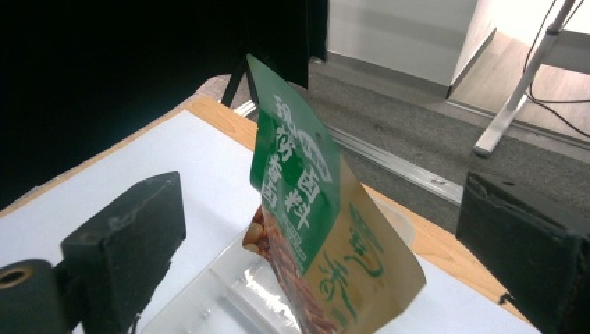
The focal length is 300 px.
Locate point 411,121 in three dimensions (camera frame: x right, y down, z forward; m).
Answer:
(0.570, -0.219, 1.474)

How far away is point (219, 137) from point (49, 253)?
26.9cm

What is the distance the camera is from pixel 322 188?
0.584ft

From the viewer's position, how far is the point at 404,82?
1667mm

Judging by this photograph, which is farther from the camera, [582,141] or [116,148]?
[582,141]

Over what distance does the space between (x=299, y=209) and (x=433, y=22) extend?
1515mm

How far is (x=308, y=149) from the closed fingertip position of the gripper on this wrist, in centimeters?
6.7

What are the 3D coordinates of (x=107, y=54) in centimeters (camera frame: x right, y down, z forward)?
(-67.8, -40.5, 109.0)

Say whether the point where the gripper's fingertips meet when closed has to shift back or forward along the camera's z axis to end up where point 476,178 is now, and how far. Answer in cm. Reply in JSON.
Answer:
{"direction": "back", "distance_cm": 2.7}

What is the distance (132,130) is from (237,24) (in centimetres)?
68.3

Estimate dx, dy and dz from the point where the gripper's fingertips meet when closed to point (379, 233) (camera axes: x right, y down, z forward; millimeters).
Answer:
(28, 22, 19)

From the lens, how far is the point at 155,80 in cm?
129.8

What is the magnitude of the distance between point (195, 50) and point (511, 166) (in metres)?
1.445

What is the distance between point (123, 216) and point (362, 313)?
0.491ft

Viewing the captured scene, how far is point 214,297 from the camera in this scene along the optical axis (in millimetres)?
311

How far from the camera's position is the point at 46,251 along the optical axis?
37.5 cm

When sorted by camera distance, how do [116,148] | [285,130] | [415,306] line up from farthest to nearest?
[116,148], [415,306], [285,130]

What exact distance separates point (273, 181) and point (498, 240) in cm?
16.8

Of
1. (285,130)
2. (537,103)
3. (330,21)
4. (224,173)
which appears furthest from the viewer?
(330,21)

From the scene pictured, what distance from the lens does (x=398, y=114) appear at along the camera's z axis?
1513 mm

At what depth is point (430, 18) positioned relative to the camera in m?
1.389

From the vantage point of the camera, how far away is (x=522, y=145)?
130.8 centimetres

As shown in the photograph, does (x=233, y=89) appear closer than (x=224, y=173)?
No

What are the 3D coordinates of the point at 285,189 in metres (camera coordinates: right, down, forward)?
(-0.006, 0.017, 0.216)

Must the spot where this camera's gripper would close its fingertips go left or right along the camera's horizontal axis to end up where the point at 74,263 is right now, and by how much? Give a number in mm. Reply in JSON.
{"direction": "left", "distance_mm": 50}

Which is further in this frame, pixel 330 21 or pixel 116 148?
pixel 330 21

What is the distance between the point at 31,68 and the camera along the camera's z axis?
3.115ft
